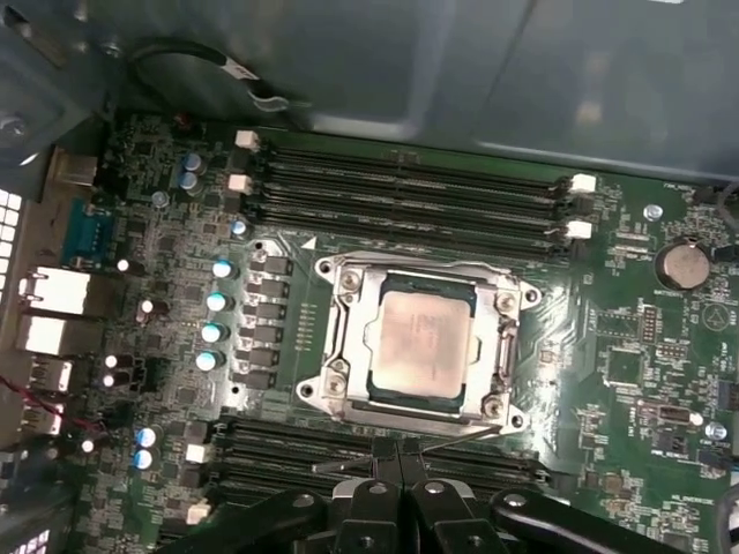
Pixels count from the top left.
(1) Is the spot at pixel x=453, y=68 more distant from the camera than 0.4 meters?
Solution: No.
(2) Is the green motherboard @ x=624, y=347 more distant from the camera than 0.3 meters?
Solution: No.
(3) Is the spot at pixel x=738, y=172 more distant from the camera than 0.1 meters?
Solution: Yes.
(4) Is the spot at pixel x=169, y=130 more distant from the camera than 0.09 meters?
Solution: Yes.
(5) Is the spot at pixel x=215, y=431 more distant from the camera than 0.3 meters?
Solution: No.
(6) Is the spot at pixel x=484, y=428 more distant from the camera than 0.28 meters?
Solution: No.
